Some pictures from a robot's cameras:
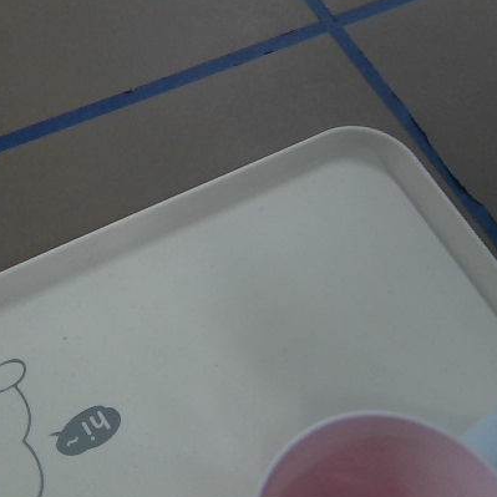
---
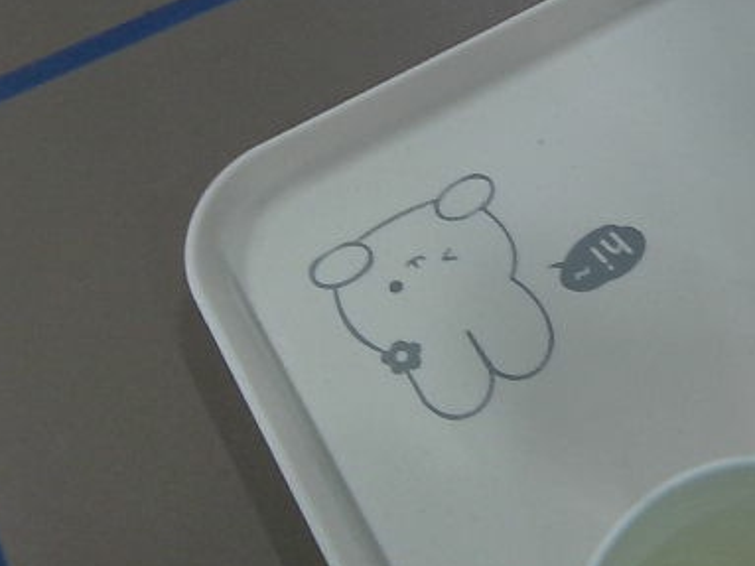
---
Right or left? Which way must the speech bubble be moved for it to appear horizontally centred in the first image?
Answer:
right
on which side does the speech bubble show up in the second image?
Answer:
right
